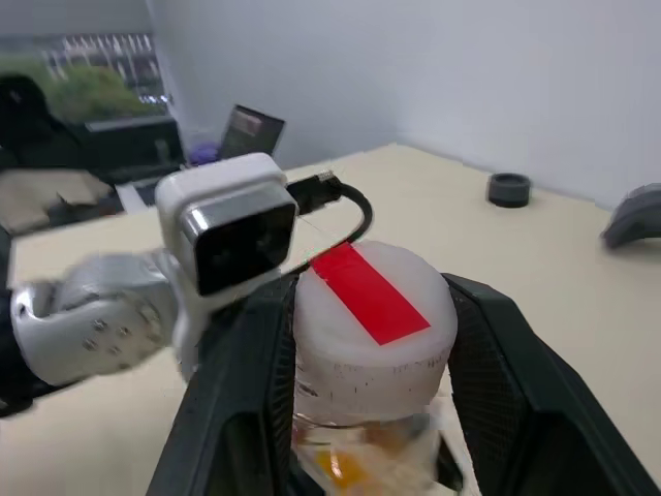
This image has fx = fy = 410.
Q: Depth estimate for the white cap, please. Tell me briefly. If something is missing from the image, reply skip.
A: The camera is 8.4 cm from the white cap.
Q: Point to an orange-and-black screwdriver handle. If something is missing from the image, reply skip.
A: skip
